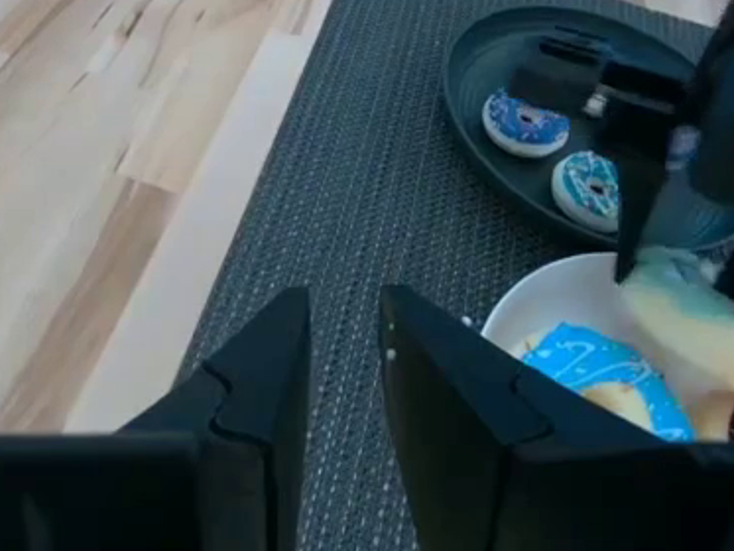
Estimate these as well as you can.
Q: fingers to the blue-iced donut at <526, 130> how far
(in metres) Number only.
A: 0.287
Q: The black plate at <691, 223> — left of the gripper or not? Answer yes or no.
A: no
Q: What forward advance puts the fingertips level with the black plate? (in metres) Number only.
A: 0.235
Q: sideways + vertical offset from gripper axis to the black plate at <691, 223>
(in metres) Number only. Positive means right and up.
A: (0.213, -0.074)
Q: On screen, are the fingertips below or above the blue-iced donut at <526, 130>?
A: below
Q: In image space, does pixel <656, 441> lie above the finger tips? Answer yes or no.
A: no
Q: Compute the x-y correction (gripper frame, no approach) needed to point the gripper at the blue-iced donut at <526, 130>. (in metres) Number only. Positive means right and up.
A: (0.122, -0.027)
